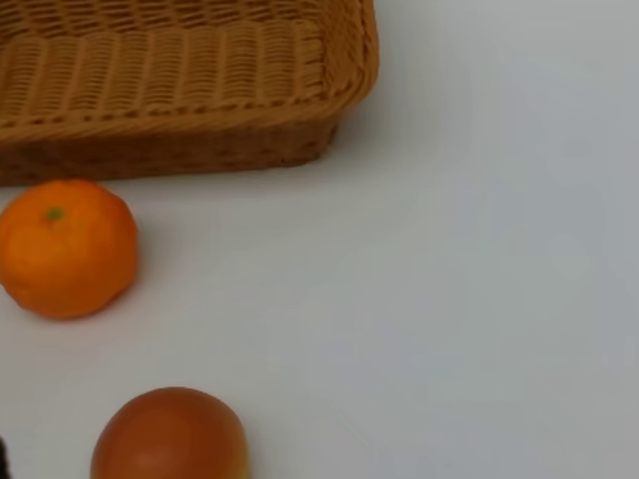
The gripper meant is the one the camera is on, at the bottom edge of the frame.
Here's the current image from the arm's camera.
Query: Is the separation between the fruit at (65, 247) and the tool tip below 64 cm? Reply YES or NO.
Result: YES.
